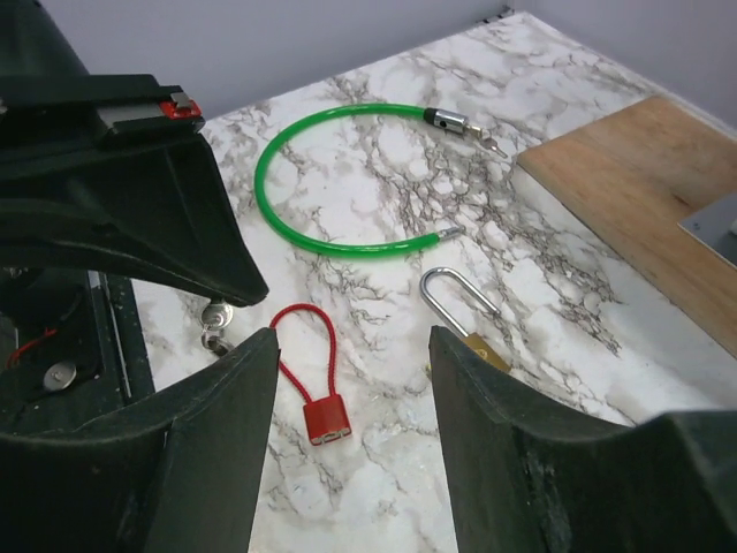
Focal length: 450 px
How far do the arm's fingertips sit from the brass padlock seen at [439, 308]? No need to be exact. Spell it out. Twenty-nine centimetres.
